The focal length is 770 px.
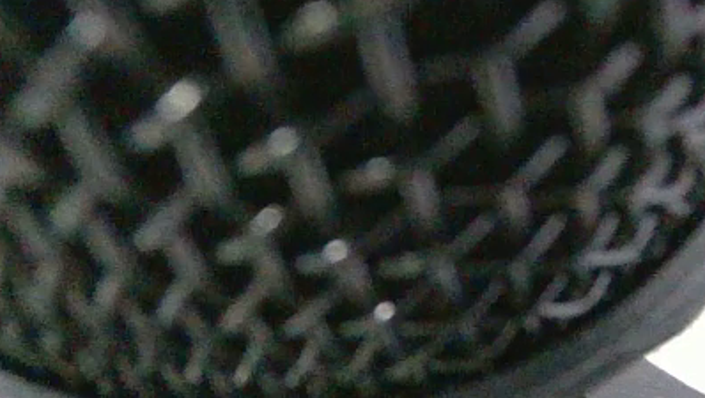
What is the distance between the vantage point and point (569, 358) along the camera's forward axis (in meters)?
0.06

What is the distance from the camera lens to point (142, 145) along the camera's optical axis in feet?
0.15

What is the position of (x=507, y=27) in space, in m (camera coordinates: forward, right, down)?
(0.043, 0.009, -0.010)

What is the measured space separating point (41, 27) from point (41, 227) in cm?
1.3

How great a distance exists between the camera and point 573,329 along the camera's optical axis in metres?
0.06

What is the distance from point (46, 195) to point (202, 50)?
13 mm

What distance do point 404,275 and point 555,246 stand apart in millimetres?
11

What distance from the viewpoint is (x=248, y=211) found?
0.05 m

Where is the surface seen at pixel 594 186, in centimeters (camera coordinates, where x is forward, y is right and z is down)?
(5.0, 1.6, -0.1)

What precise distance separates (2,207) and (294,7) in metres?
0.02

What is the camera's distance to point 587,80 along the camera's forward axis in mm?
46

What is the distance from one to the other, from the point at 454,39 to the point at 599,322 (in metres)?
0.03

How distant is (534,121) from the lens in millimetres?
47

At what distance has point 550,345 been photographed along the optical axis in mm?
59

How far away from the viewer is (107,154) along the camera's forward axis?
46mm

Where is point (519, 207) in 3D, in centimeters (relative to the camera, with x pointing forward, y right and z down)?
(5.0, 1.1, 0.1)

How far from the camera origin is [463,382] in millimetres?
60
